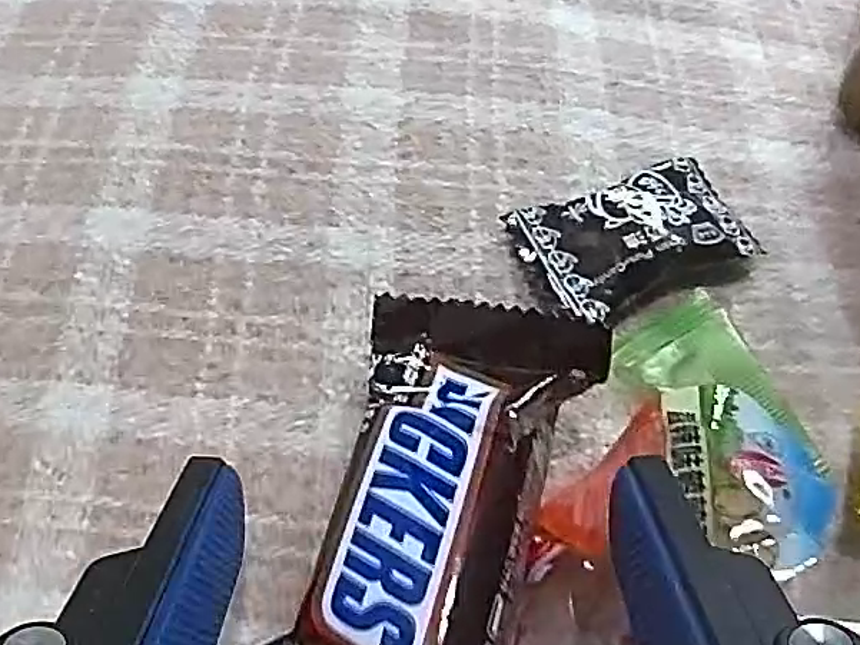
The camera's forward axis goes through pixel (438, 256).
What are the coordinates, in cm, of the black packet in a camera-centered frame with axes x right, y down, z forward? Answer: 3.9, -0.2, 16.4
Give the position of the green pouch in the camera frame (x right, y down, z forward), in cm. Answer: 4.6, 3.1, 13.3
